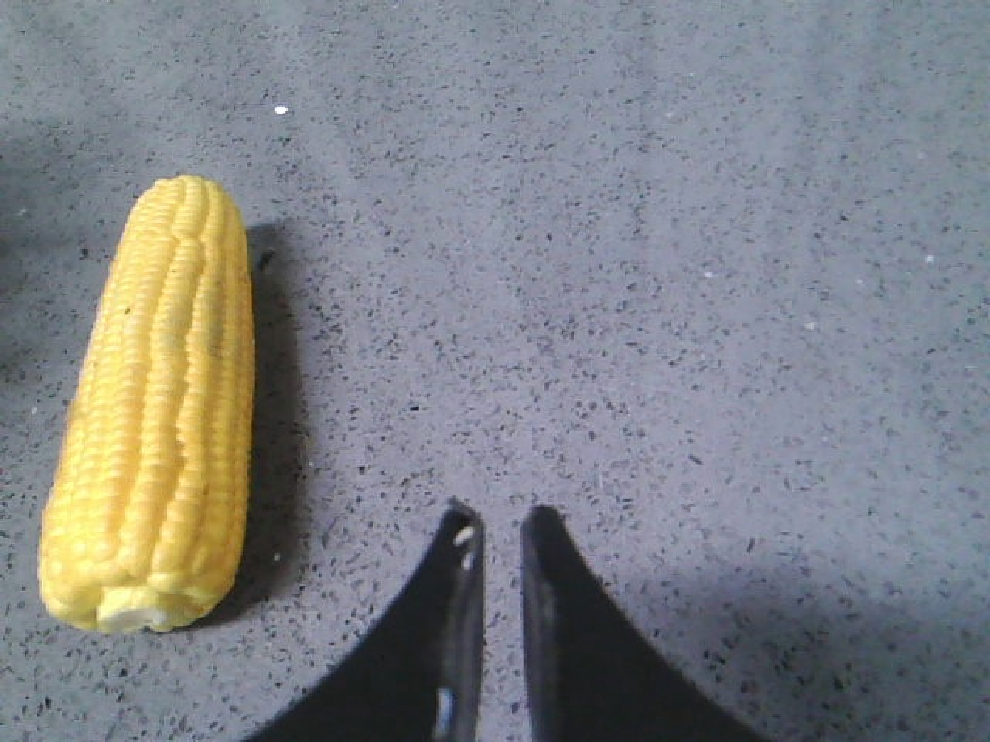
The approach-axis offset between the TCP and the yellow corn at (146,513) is 6cm.
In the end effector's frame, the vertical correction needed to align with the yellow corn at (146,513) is 3cm down.
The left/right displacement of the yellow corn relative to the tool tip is 9cm left.
